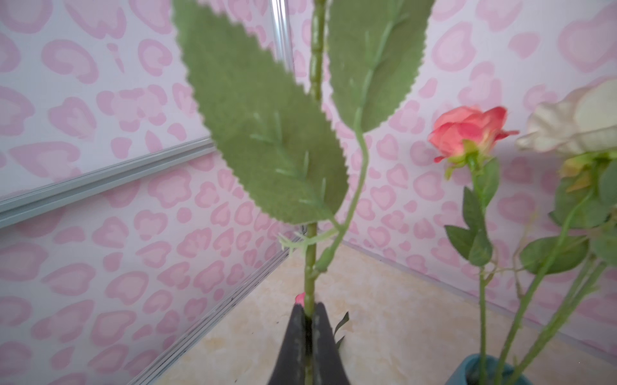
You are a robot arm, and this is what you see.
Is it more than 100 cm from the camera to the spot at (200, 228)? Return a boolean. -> false
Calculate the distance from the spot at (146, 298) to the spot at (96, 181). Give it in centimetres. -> 27.5 cm
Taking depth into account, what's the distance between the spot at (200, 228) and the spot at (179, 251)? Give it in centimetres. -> 6.7 cm
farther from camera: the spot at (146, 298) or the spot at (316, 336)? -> the spot at (146, 298)
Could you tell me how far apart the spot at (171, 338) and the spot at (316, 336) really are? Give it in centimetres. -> 66.7 cm
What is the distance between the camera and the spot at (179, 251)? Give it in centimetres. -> 52.5 cm
